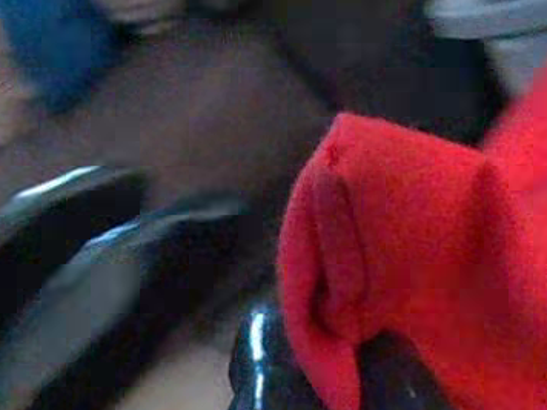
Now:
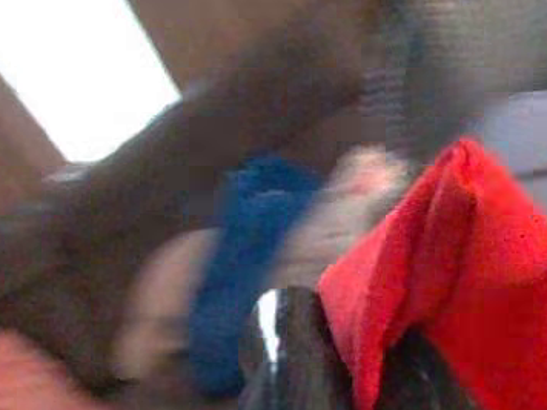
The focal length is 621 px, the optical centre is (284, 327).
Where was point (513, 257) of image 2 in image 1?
moved
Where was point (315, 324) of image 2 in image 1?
on the gripper
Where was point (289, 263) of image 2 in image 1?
out of view
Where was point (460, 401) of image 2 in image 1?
on the gripper
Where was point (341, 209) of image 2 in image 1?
out of view
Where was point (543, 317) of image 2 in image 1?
on the gripper
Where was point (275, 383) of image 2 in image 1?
on the gripper
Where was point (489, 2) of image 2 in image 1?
out of view
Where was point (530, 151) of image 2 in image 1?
out of view
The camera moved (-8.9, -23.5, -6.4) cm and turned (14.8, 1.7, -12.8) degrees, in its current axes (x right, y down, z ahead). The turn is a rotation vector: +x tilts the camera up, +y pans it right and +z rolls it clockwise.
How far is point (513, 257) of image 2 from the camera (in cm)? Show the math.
Match in image 1: it moved, so can't triangulate
Estimated depth ≈ 7.7 cm
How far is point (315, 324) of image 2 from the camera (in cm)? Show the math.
Match in image 1: it moves with the camera, so can't triangulate
Estimated depth ≈ 7.4 cm
